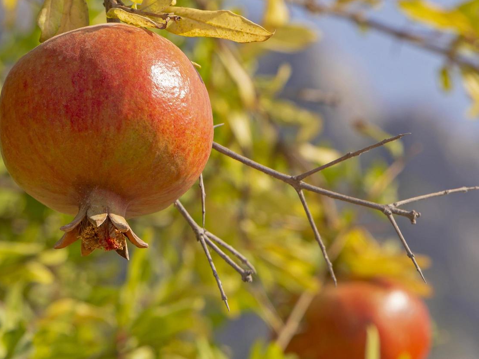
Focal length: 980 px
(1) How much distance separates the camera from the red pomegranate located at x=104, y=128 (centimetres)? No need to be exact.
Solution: Somewhere near 37 centimetres.
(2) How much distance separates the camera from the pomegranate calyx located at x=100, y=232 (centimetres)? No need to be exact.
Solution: Somewhere near 39 centimetres.
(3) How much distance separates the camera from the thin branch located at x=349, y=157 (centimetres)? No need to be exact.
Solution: Somewhere near 39 centimetres.
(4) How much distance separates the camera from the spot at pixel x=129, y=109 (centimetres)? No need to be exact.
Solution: Somewhere near 37 centimetres.
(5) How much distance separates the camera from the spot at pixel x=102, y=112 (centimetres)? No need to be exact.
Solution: Somewhere near 37 centimetres.
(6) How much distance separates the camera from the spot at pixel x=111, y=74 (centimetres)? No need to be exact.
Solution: Somewhere near 37 centimetres.
